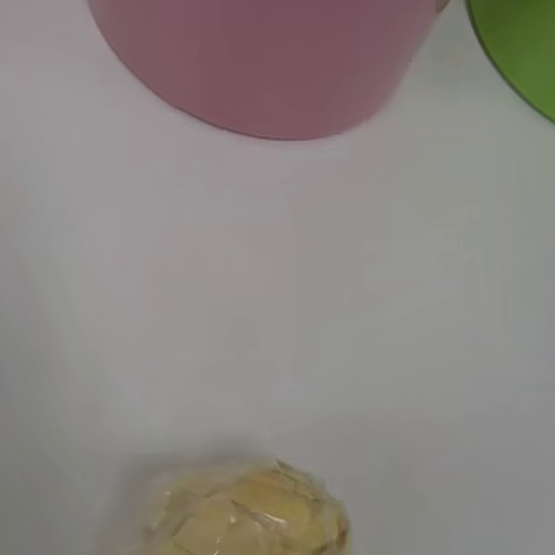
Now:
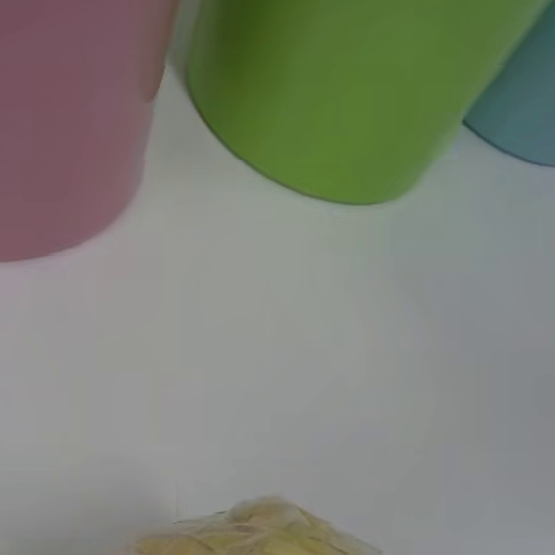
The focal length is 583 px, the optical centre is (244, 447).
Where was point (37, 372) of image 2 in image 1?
[279, 248]
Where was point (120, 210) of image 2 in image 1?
[377, 109]
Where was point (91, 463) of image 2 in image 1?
[311, 342]
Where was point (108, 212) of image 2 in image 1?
[369, 108]
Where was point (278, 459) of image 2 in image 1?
[478, 382]
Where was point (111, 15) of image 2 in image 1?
out of view
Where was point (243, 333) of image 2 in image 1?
[468, 255]
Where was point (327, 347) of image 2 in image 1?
[547, 287]
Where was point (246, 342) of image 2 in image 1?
[469, 265]
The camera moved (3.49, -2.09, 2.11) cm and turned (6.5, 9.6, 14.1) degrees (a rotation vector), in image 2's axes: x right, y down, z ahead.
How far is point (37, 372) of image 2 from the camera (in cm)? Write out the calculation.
Match in image 1: (279, 248)
Lens distortion: small
Without the rotation = (279, 248) rotated by (-6.5, -9.6, -14.1) degrees = (142, 327)
Parallax in x = 142 - 37 = 105 px
Pixels from centre = 142 - 244 = -102 px
Depth = (focal length * move right - pixels from centre * move ahead) / parallax = (583 * 3.49 - (-102) * 2.11) / 105 = (2034.67 - (-215.22)) / 105 = 2249.89 / 105 = 21.4 cm
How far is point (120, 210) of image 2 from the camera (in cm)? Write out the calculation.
Match in image 1: (377, 109)
Lens distortion: small
Without the rotation = (377, 109) rotated by (-6.5, -9.6, -14.1) degrees = (201, 186)
Parallax in x = 201 - 120 = 81 px
Pixels from centre = 201 - 244 = -43 px
Depth = (focal length * move right - pixels from centre * move ahead) / parallax = (583 * 3.49 - (-43) * 2.11) / 81 = (2034.67 - (-90.73)) / 81 = 2125.4 / 81 = 26.2 cm
